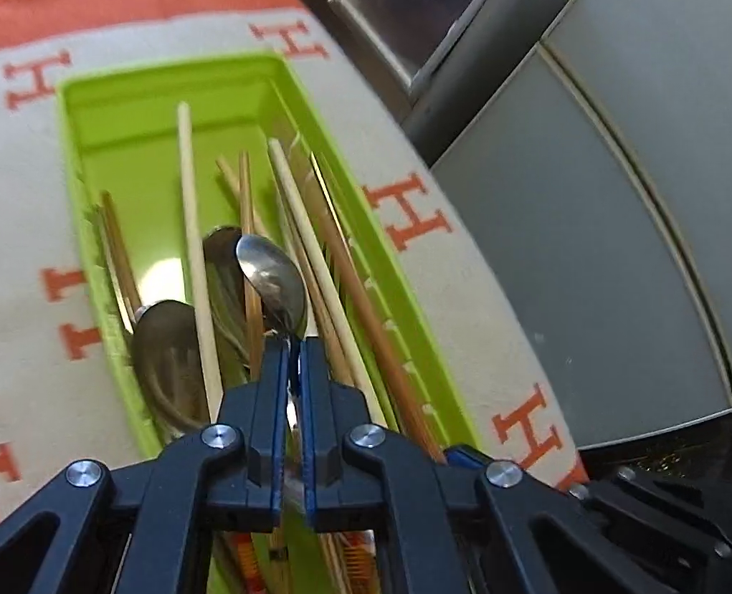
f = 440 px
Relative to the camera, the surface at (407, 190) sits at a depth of 26 cm.
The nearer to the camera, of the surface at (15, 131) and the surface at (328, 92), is the surface at (15, 131).
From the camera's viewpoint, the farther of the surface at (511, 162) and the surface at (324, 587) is the surface at (511, 162).
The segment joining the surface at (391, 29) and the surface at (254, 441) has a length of 72 cm.
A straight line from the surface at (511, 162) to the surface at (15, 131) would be 59 cm long.
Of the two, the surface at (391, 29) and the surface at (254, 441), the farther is the surface at (391, 29).
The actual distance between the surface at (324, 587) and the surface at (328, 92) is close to 28 cm.
